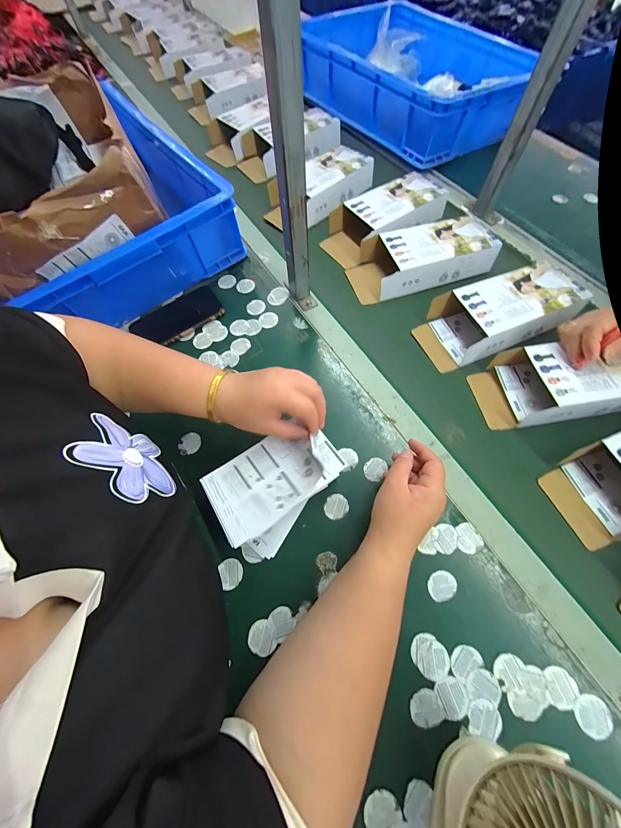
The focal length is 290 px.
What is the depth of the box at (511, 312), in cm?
46.7
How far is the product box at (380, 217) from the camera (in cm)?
58.3
